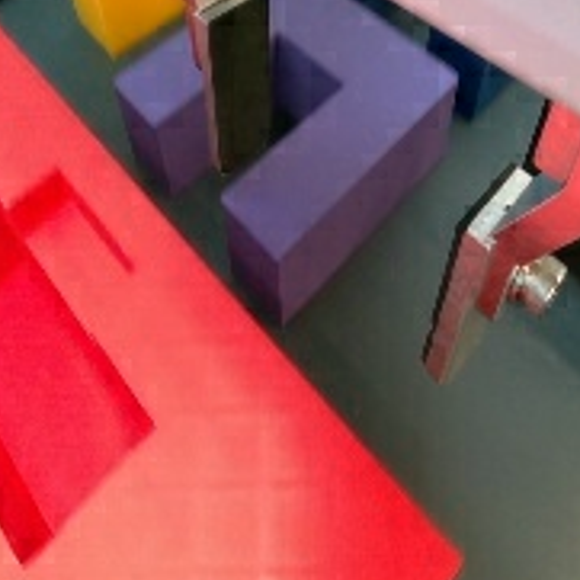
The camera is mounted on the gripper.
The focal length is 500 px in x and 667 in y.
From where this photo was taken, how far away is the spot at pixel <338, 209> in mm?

roughly 177 mm

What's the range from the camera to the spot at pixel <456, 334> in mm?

roughly 122 mm

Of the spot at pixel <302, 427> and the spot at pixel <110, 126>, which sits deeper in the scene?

the spot at pixel <110, 126>

